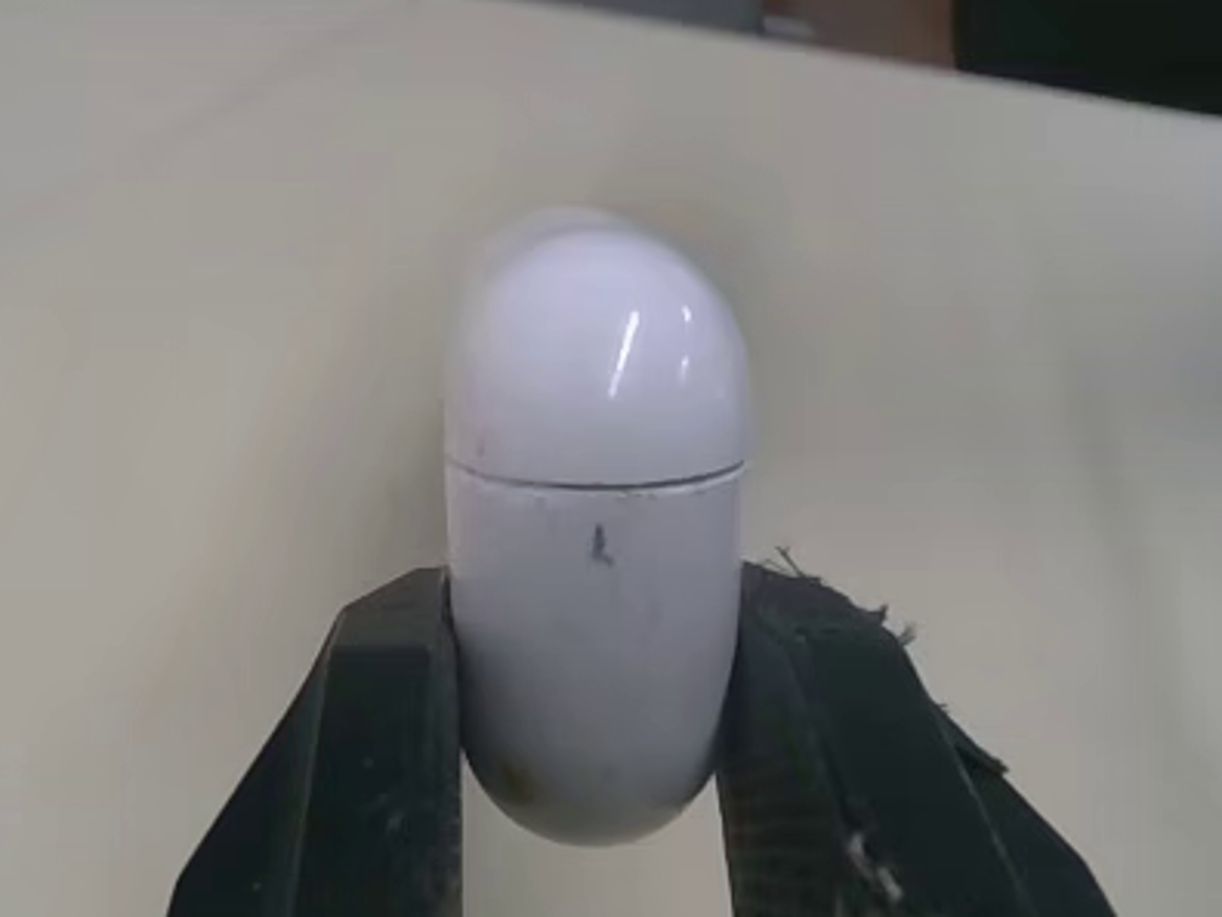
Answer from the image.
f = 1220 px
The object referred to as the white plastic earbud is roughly 43mm long.
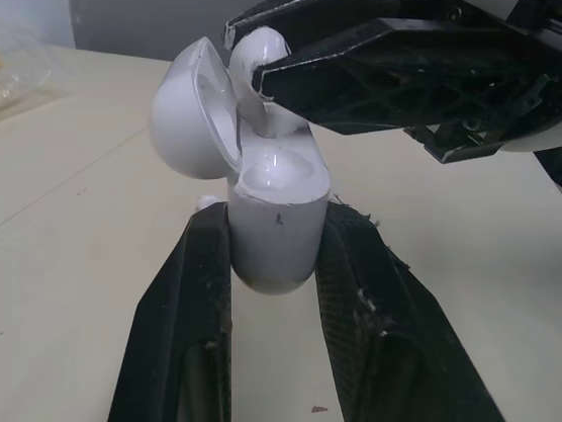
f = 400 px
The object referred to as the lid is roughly 28mm long.
